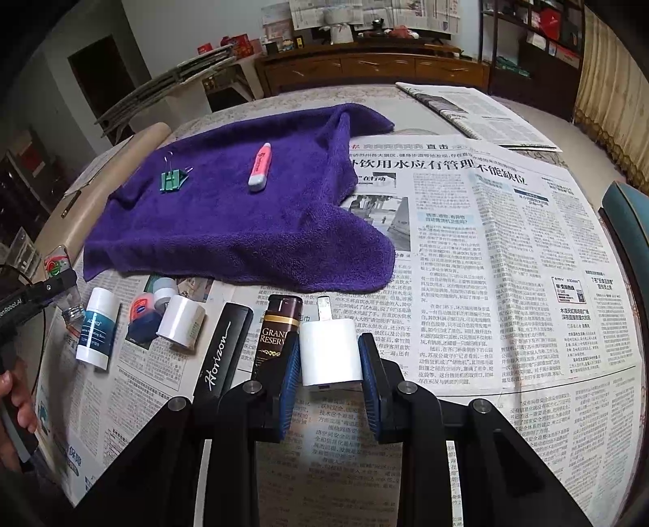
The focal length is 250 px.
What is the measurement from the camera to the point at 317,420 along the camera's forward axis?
0.402 ft

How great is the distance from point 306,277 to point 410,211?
0.332 feet

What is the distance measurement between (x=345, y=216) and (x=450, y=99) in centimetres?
38.3

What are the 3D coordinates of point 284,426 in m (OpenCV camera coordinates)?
(-0.014, 0.046, 0.067)

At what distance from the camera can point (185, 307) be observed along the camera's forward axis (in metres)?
0.146

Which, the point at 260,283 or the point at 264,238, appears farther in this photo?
the point at 260,283

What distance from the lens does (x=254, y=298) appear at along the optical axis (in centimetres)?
16.9

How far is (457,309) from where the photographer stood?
14.3 cm

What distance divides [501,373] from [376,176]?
192 millimetres

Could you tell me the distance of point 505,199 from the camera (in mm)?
181

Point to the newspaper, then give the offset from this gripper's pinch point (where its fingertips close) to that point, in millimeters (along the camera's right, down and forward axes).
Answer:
[486,251], offset (116, -55, 29)

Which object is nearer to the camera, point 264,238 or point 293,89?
point 264,238

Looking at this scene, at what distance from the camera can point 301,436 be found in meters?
0.118

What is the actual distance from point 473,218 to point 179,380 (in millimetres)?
256

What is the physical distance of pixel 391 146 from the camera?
244mm

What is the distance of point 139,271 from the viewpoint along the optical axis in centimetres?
20.5

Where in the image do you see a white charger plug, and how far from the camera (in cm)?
(331,352), 9.9 cm

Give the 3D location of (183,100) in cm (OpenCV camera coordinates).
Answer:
(-85.4, -103.8, 100.4)

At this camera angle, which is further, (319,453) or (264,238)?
(264,238)
